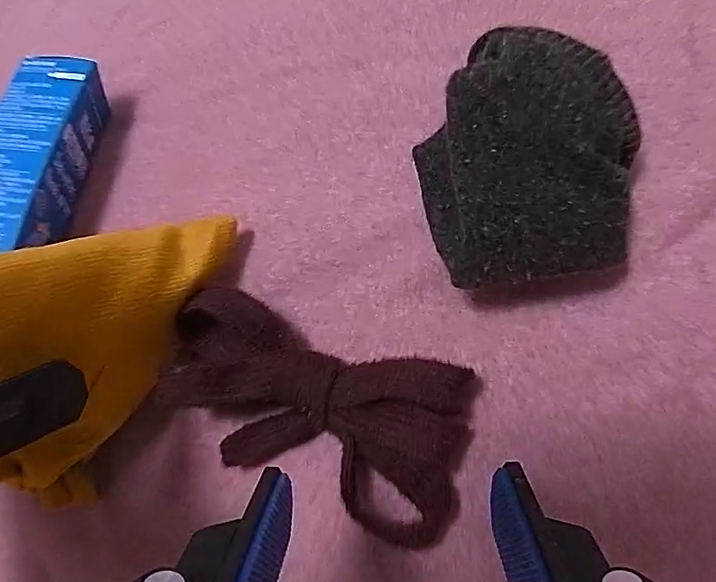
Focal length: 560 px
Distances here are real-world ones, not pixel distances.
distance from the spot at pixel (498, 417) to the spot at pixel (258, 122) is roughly 15 cm
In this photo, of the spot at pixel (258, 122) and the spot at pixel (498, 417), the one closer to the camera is the spot at pixel (498, 417).
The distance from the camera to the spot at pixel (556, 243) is 13 cm.
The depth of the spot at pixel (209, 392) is 17 cm.
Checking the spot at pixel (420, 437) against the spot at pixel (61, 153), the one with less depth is the spot at pixel (420, 437).
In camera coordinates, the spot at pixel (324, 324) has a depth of 18 cm.
